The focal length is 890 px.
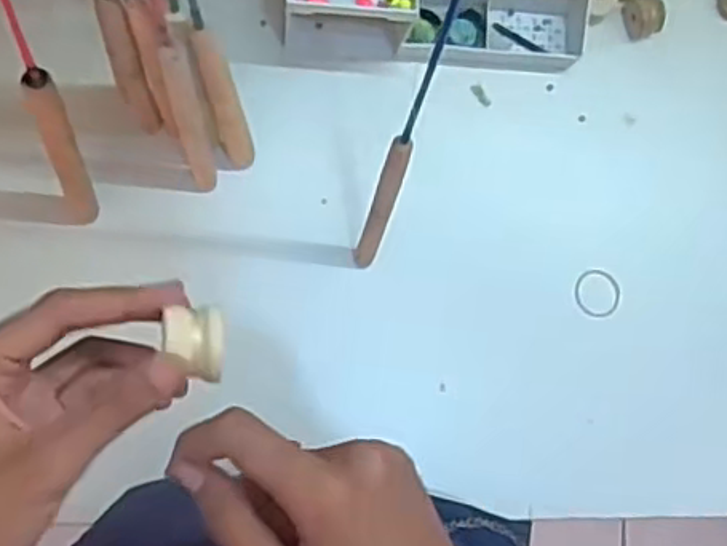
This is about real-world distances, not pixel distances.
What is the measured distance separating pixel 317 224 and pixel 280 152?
61 millimetres

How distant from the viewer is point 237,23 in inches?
26.92

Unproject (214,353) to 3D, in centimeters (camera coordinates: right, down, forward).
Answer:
(-6.0, 3.3, 36.5)

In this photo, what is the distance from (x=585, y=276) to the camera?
27.74 inches

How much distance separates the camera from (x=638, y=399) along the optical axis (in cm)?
70.1

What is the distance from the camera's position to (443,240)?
2.283 feet

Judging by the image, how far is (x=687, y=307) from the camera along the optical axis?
71.0 centimetres

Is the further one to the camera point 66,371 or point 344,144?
point 344,144

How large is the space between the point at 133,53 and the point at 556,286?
359mm

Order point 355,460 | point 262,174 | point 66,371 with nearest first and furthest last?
point 355,460 < point 66,371 < point 262,174

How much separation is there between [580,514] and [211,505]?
0.42m

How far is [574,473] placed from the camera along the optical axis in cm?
69.2

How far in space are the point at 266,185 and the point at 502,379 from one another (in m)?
0.24

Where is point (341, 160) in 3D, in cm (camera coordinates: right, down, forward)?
(-1.7, -8.5, 67.7)

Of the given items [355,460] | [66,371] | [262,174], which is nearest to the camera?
[355,460]

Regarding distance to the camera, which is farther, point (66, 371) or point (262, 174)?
point (262, 174)

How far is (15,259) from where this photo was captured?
0.66 m

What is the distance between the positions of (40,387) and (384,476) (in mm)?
150

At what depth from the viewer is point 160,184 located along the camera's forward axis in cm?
67.7

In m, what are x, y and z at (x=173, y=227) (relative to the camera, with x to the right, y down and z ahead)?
(-0.143, -0.034, 0.682)

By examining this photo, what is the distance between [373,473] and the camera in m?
0.34

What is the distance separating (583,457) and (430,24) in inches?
14.04

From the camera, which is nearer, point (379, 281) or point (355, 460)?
point (355, 460)
